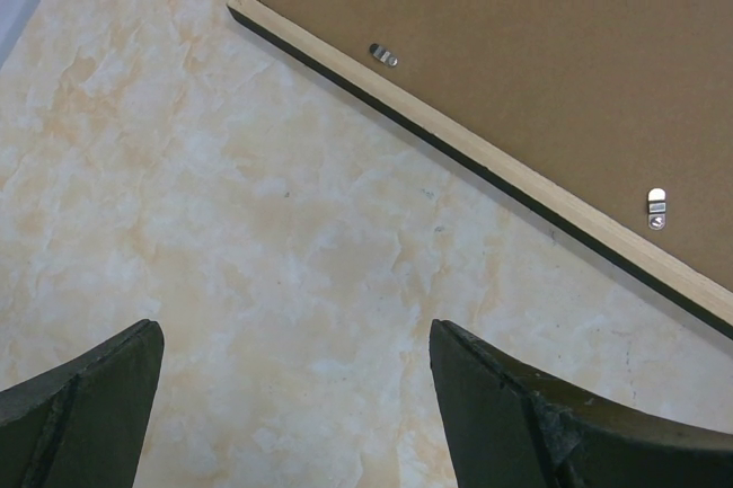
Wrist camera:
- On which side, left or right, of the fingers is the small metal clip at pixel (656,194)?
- Right.
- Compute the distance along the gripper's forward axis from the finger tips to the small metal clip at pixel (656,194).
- 134 millimetres.
